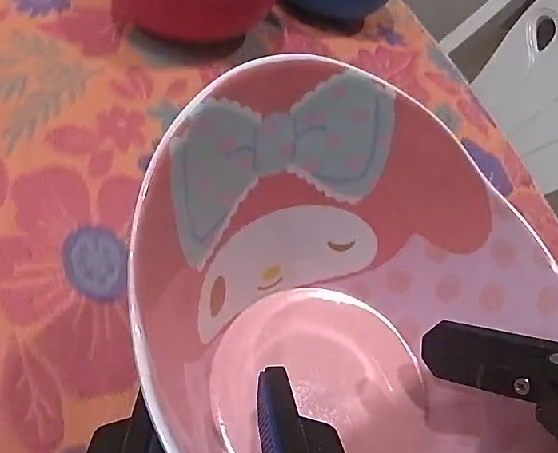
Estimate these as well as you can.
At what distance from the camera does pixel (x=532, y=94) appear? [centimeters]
around 59.1 centimeters
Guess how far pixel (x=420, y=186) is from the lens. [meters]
around 0.165 meters
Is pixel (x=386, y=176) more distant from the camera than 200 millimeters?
no
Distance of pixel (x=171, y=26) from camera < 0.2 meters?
no
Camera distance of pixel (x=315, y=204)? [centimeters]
around 16.2 centimeters
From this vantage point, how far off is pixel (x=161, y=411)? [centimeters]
around 8.3 centimeters
